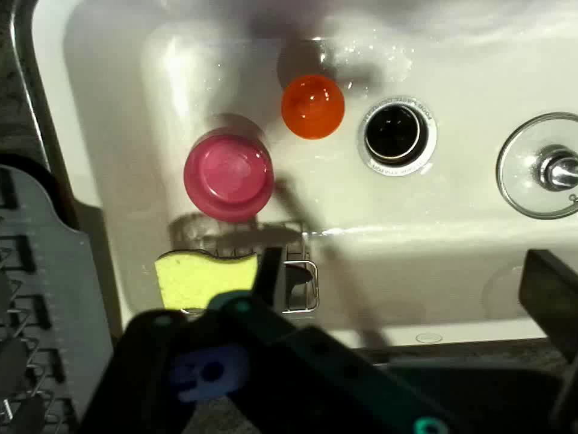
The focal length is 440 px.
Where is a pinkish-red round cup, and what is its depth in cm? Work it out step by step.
Location: (229, 176)
Edges: (184, 167), (274, 186)
Span in pixels = √((274 - 184)² + (186 - 167)²) = 92 px
Real span ≈ 12.3 cm
Distance = focal length × real span / span in pixels = 440 × 12.3 / 92 = 58.8 cm
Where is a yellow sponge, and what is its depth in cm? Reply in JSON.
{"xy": [203, 281], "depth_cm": 50.5}
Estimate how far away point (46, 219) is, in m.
0.40
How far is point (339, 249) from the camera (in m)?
0.68
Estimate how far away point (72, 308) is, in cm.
42.9
